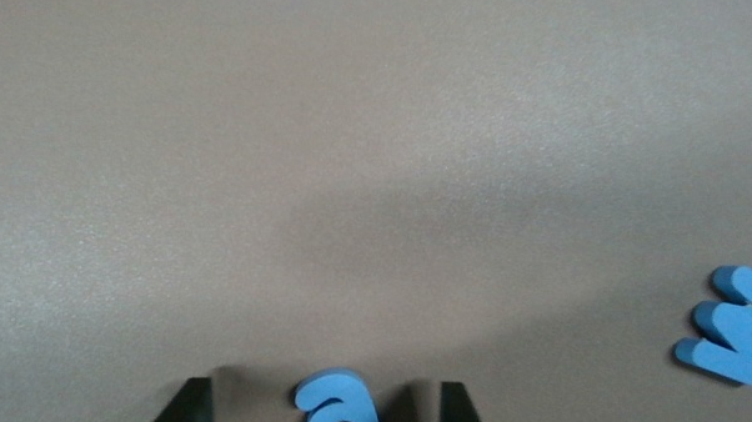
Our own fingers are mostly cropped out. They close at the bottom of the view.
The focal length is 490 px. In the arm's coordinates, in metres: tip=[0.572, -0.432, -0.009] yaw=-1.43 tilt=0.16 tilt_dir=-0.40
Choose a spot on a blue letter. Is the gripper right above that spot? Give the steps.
Blue letter: at (334, 396)
Spot straight below the gripper: (325, 413)
Offset right in the image ≈ 0.002 m
Offset up in the image ≈ 0.009 m
Image right, in the arm's axes = (cos(yaw), sin(yaw)) = (cos(-1.43), sin(-1.43)) = (0.140, -0.990)
Image up, in the arm's axes = (-sin(yaw), cos(yaw)) = (0.990, 0.140)
Move = offset right × image right + offset up × image up = 0.002 × (0.140, -0.990) + 0.009 × (0.990, 0.140) = (0.009, -0.001) m
Target = tip + move = (0.572, -0.432) + (0.009, -0.001) = (0.581, -0.433) m
Length of the move = √(0.009² + (-0.001)²) = 0.009 m
Lined up (within 0.02 m)? 0.009 < 0.02, so yes
